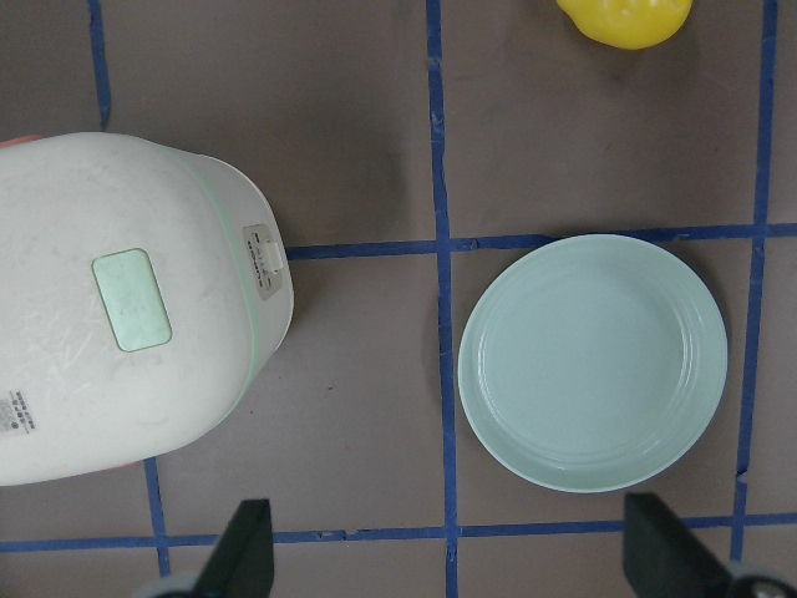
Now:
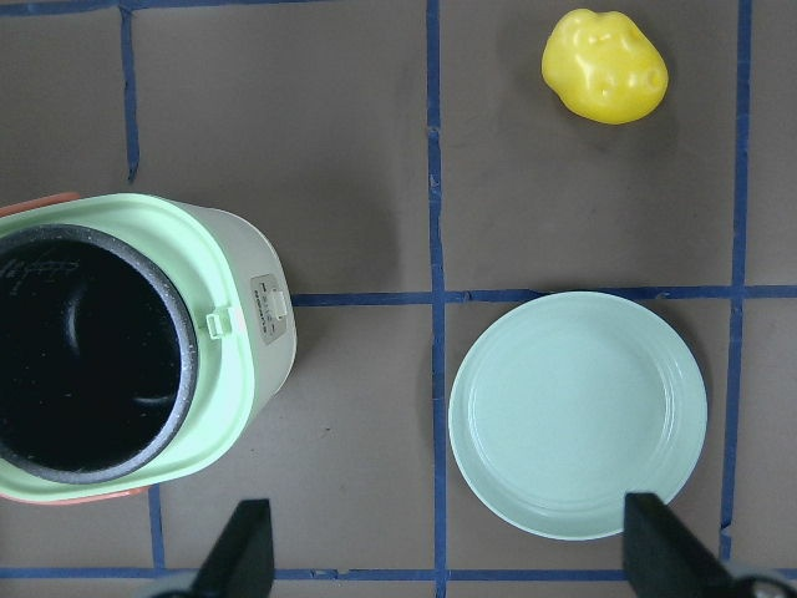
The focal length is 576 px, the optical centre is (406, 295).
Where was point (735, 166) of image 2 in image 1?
[760, 94]
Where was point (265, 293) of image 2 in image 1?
[259, 244]
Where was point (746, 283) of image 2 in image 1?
[768, 221]
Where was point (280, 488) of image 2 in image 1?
[283, 451]
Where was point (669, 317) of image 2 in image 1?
[689, 259]
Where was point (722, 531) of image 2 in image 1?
[739, 478]
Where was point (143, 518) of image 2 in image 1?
[140, 487]
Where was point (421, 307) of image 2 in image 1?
[425, 256]
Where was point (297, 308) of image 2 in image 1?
[292, 261]
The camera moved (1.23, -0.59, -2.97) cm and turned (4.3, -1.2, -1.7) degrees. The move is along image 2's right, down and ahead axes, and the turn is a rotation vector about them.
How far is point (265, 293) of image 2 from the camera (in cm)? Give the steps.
Same point in image 1: (259, 244)
Lens distortion: small
Corrected for the turn = (259, 244) rotated by (-4.3, 1.2, 1.7) degrees = (273, 283)
Shift in y = 283 - 293 = -10 px
Pixels from centre = 283 - 295 = -12 px
Depth = (focal length × move down - pixels from centre × move ahead) / shift = (576 × (-0.59) - (-12) × (-2.97)) / (-10) = (-339.84 - 35.64) / (-10) = -375.48 / (-10) = 37.5 cm
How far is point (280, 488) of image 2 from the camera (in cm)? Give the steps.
Same point in image 1: (283, 451)
Lens distortion: small
Corrected for the turn = (283, 451) rotated by (-4.3, 1.2, 1.7) degrees = (288, 494)
Shift in x = 288 - 280 = 8 px, too small to triangulate
Depth ≈ 49.4 cm
